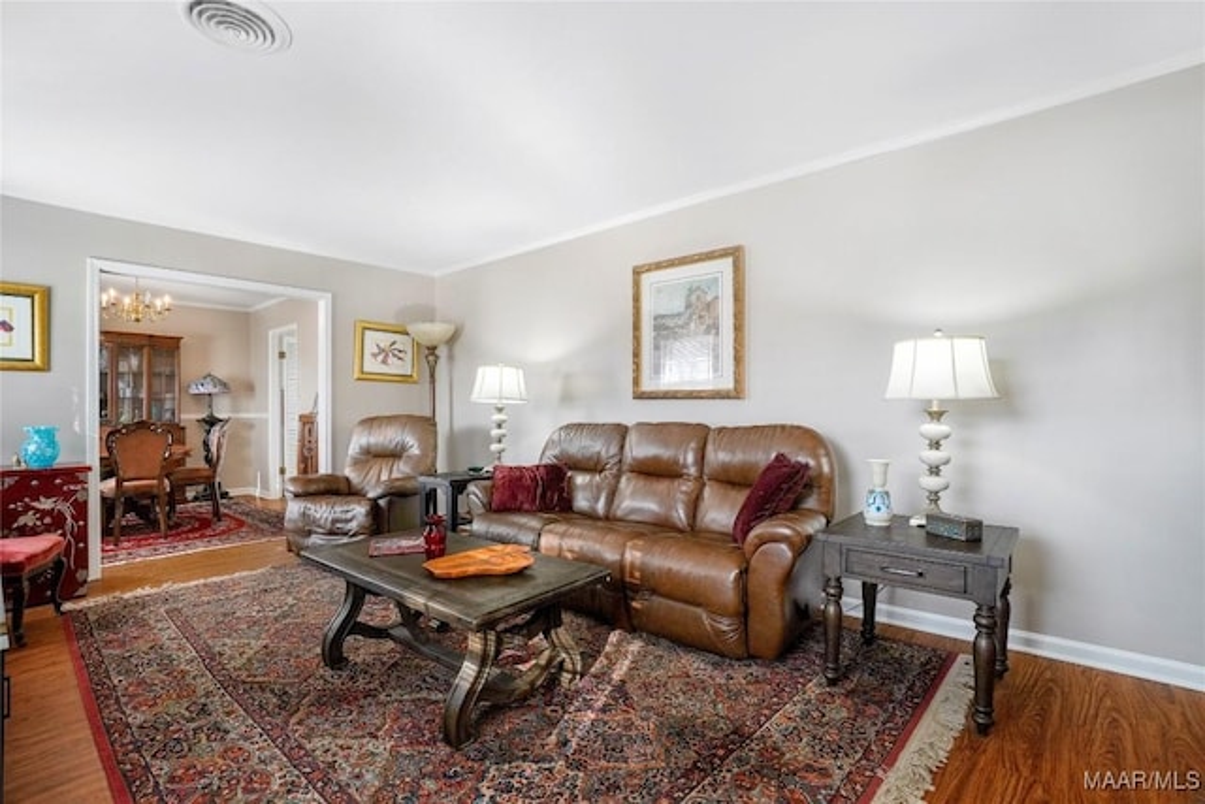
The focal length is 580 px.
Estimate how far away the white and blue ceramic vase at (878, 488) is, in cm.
233.0
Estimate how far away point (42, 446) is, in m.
3.20
